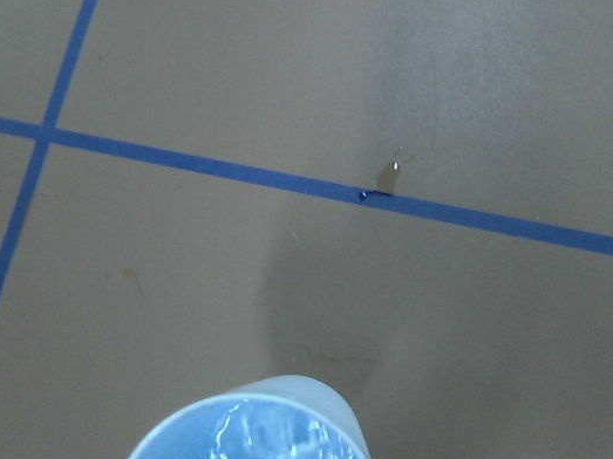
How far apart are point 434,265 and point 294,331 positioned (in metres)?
0.092

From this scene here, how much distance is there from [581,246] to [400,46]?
169 mm

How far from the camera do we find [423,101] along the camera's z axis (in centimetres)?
34.0

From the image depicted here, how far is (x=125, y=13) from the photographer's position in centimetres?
38.5

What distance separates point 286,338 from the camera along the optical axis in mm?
324

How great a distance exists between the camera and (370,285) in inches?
12.70

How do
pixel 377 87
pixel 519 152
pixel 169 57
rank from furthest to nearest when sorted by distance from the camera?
pixel 169 57
pixel 377 87
pixel 519 152

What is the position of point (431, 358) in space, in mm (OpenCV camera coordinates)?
(72, 75, 309)

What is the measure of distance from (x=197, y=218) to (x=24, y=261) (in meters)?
0.117

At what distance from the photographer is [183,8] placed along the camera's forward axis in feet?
1.245

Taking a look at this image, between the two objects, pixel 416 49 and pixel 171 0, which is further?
pixel 171 0

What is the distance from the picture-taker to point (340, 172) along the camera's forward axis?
1.113 feet

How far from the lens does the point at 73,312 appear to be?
34.6cm

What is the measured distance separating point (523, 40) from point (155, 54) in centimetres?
24.4

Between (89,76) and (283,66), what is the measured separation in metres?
0.135

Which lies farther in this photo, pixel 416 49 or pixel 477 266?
pixel 416 49

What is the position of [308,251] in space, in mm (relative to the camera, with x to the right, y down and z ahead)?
(2, 13, 332)

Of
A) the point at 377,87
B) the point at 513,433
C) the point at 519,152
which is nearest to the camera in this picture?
the point at 513,433

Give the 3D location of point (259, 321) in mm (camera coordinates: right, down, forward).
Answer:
(-28, 56, 328)

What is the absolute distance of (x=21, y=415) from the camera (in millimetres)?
338

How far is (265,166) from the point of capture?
0.347m

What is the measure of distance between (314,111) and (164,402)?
0.202 m
